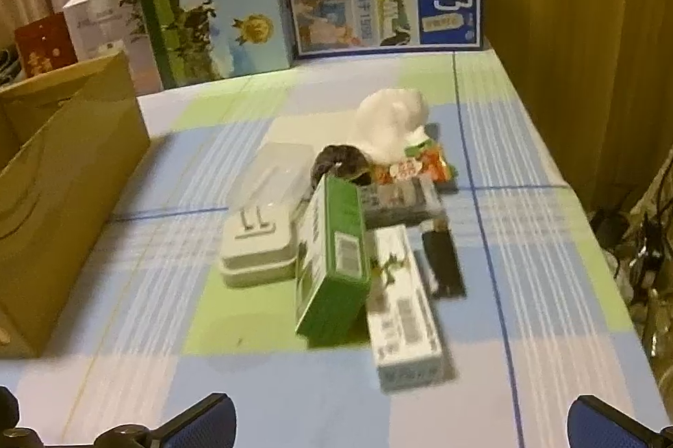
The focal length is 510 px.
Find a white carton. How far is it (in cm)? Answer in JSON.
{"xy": [406, 330], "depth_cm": 30.9}
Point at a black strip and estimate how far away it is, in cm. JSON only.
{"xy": [443, 261], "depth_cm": 38.1}
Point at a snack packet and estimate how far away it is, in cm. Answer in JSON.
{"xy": [413, 165], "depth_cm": 45.1}
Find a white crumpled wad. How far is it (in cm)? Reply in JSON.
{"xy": [392, 121], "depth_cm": 48.2}
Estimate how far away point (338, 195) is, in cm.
36.4
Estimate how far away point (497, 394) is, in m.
0.301
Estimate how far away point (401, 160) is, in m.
0.474
